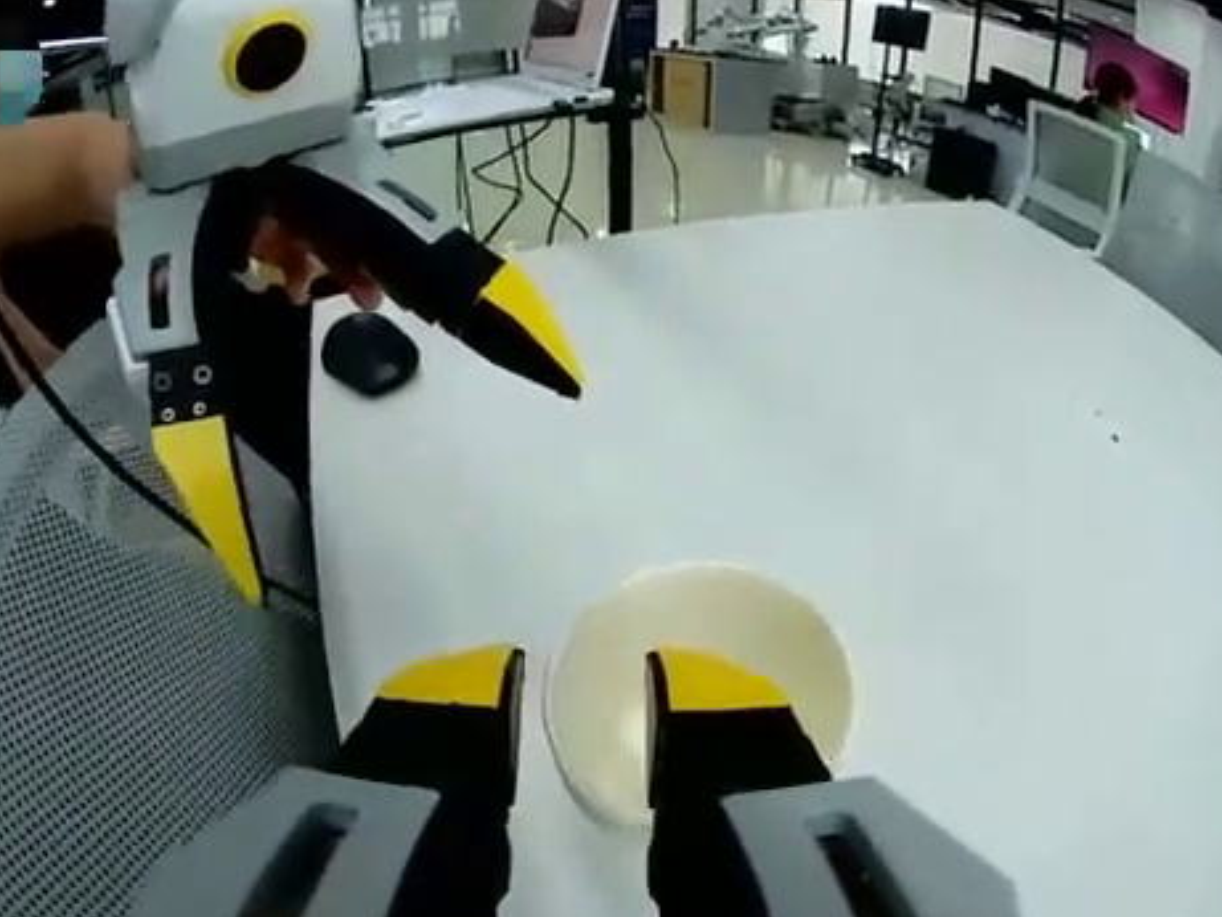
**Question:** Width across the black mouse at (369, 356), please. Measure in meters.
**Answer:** 0.059 meters

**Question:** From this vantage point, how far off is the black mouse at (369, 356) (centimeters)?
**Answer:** 39.8 centimeters

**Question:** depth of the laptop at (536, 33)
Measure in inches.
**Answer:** 28.9 inches

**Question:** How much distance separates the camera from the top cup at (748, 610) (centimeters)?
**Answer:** 13.7 centimeters

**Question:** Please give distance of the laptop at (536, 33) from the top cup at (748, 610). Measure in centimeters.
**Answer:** 85.7 centimeters

